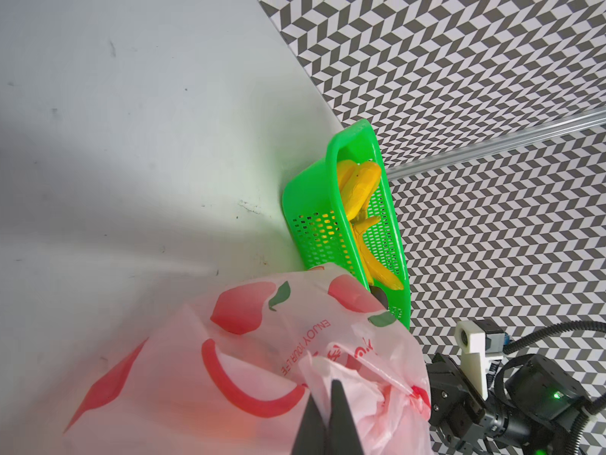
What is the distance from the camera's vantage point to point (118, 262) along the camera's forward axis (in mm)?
175

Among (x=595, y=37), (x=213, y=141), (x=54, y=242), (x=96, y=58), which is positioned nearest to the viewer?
(x=54, y=242)

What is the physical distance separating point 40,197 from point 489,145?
0.906 m

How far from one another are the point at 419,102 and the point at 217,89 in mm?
480

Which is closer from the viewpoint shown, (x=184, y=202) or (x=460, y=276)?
(x=184, y=202)

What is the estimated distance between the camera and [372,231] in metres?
0.520

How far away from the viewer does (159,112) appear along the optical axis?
0.224 meters

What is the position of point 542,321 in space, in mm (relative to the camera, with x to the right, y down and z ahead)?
(607, 221, 590)

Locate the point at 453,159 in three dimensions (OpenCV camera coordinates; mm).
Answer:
(460, -191, 763)

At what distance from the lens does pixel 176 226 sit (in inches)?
8.52

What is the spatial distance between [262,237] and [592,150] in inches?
33.84

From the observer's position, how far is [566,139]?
25.41 inches

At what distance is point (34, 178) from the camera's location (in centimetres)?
15.1

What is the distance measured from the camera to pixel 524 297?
62.0cm

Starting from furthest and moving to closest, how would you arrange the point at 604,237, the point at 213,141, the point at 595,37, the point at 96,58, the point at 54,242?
1. the point at 604,237
2. the point at 595,37
3. the point at 213,141
4. the point at 96,58
5. the point at 54,242

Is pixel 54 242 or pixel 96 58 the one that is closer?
pixel 54 242

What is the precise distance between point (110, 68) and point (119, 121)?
36 millimetres

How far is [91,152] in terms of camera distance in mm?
177

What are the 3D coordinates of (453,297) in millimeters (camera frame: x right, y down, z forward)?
(442, 192, 707)

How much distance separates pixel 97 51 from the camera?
7.62 inches

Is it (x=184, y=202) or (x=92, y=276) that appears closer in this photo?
(x=92, y=276)

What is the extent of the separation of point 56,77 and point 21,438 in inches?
7.23

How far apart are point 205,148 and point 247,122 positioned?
3.40 inches
